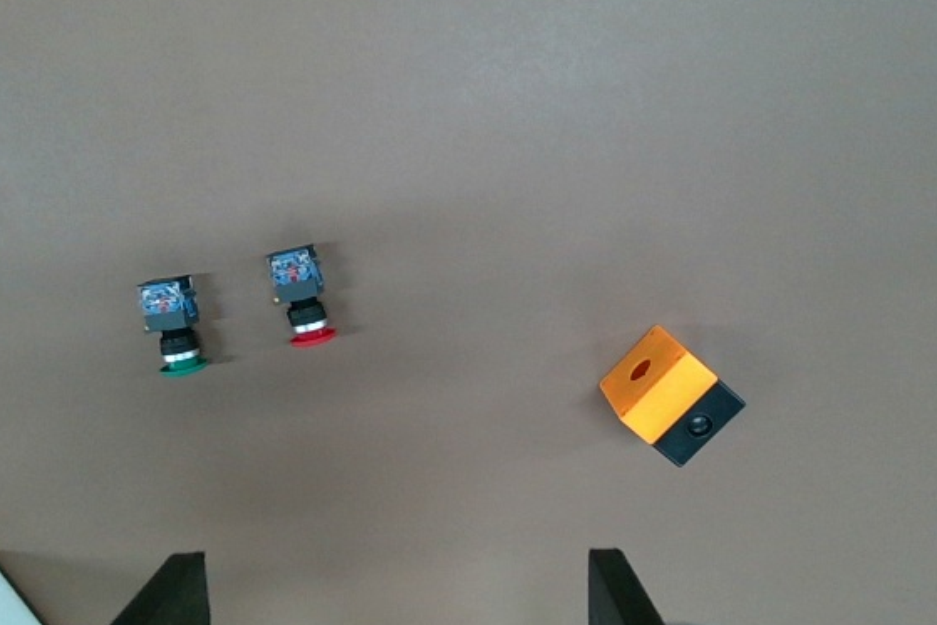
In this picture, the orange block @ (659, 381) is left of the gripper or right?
right

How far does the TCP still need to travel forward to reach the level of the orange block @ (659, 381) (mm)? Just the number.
316

